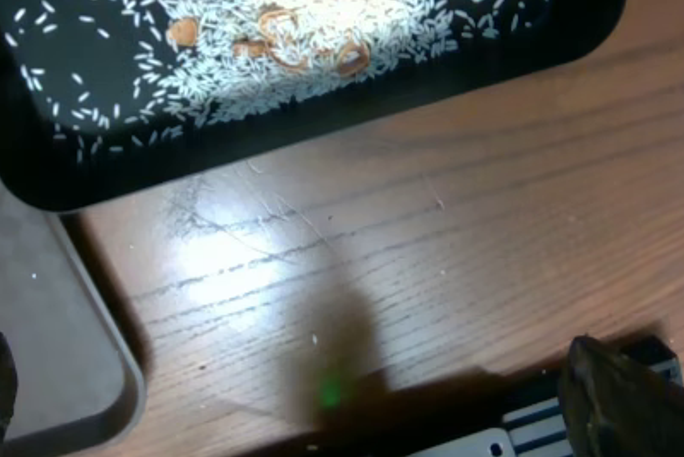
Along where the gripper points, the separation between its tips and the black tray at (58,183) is 17.0 centimetres.
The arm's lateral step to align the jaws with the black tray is 10.8 centimetres to the left.
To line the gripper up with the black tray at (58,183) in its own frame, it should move 10.8 centimetres to the left and 4.1 centimetres down.
